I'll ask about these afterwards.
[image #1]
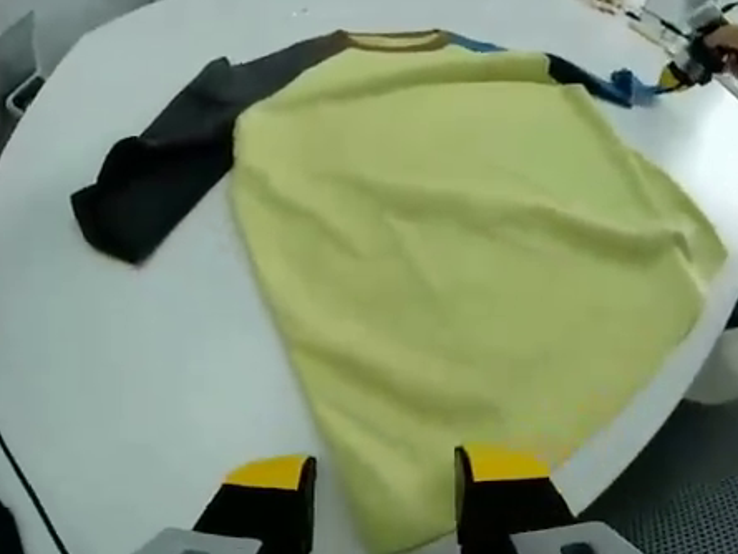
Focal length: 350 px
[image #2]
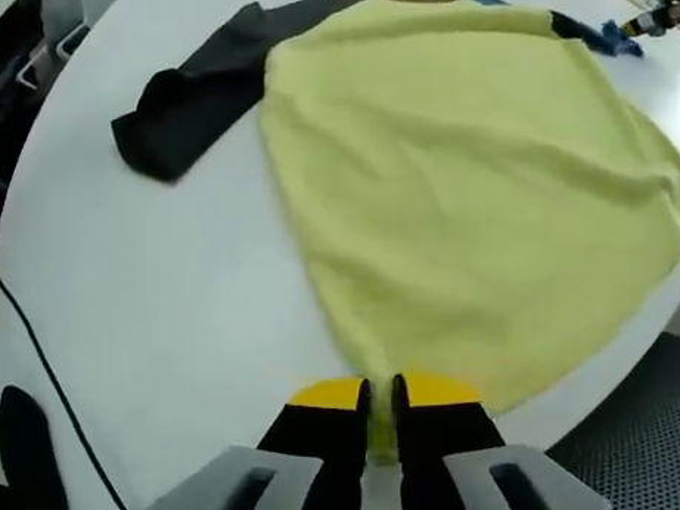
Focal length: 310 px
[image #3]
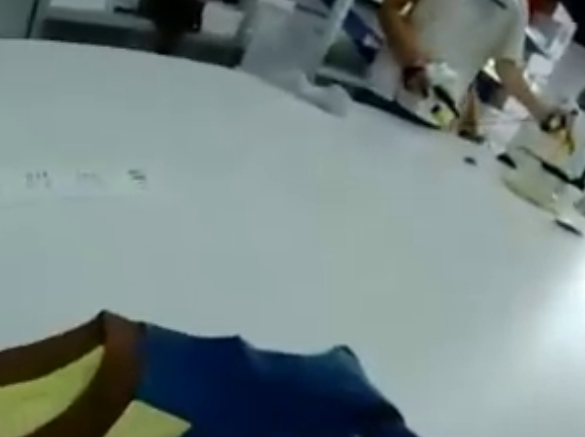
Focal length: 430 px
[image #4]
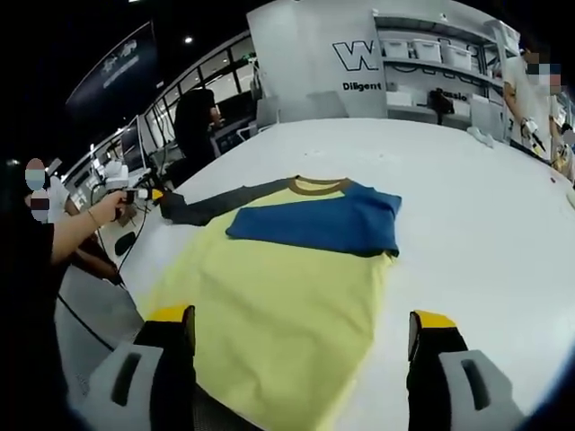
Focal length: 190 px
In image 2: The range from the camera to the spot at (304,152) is 6.7 inches.
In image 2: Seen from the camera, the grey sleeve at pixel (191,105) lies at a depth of 7.1 inches.
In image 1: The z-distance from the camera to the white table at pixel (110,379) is 5.4 inches.
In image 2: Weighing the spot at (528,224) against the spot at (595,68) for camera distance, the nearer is the spot at (528,224).
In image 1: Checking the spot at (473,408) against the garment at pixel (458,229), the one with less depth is the spot at (473,408).
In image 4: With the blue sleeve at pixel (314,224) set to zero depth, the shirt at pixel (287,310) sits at -3.7 inches.
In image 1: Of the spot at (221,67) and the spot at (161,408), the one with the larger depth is the spot at (221,67).
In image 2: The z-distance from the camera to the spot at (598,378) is 4.5 inches.
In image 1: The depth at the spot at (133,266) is 6.8 inches.
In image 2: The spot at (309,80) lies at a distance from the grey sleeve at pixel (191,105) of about 3.3 inches.
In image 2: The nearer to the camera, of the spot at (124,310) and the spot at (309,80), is the spot at (124,310).
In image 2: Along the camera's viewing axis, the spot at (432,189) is 6.1 inches out.
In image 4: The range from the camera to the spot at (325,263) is 9.6 inches.
